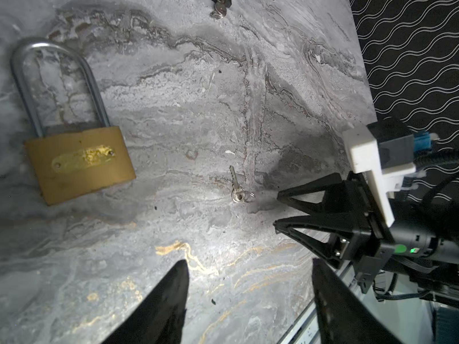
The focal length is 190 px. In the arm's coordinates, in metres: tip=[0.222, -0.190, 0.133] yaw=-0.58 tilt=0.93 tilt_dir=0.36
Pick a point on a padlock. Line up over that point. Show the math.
Padlock: pixel (79, 162)
Spot straight below the gripper: (170, 241)
Gap right in the image ≈ -0.077 m
Gap up in the image ≈ 0.061 m
Image right, in the arm's axes = (cos(yaw), sin(yaw)) = (cos(-0.58), sin(-0.58)) = (0.836, -0.548)
Image up, in the arm's axes = (-sin(yaw), cos(yaw)) = (0.548, 0.836)
Move = gap right * image right + gap up * image up = -0.077 * (0.836, -0.548) + 0.061 * (0.548, 0.836) = (-0.031, 0.093) m
Target = tip + move = (0.222, -0.190) + (-0.031, 0.093) = (0.191, -0.097) m
Length of the move = sqrt((-0.031)^2 + 0.093^2) = 0.098 m
Lined up before the move (within 0.02 m)? 0.098 >= 0.02, so no
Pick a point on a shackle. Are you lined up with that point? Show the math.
Shackle: pixel (31, 43)
Spot straight below the gripper: (170, 241)
Gap right in the image ≈ -0.119 m
Gap up in the image ≈ 0.145 m
Image right, in the arm's axes = (cos(yaw), sin(yaw)) = (cos(-0.58), sin(-0.58)) = (0.836, -0.548)
Image up, in the arm's axes = (-sin(yaw), cos(yaw)) = (0.548, 0.836)
Move = gap right * image right + gap up * image up = -0.119 * (0.836, -0.548) + 0.145 * (0.548, 0.836) = (-0.020, 0.186) m
Target = tip + move = (0.222, -0.190) + (-0.020, 0.186) = (0.202, -0.004) m
Length of the move = sqrt((-0.020)^2 + 0.186^2) = 0.187 m
Lined up (within 0.02 m)? 0.187 >= 0.02, so no
